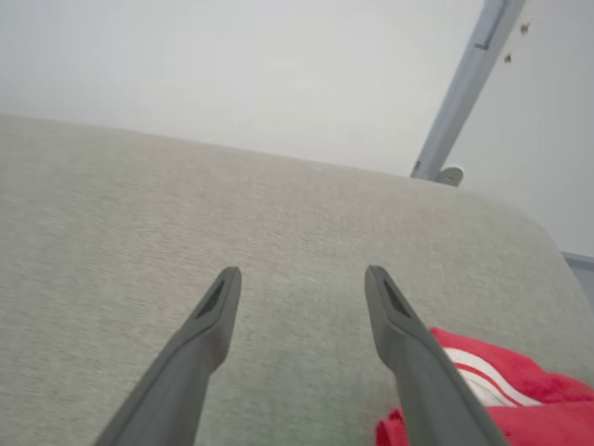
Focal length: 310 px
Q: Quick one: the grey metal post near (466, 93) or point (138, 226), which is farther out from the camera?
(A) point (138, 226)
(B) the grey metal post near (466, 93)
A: (B)
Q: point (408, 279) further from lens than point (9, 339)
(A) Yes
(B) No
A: (A)
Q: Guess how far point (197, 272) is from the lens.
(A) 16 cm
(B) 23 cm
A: (B)
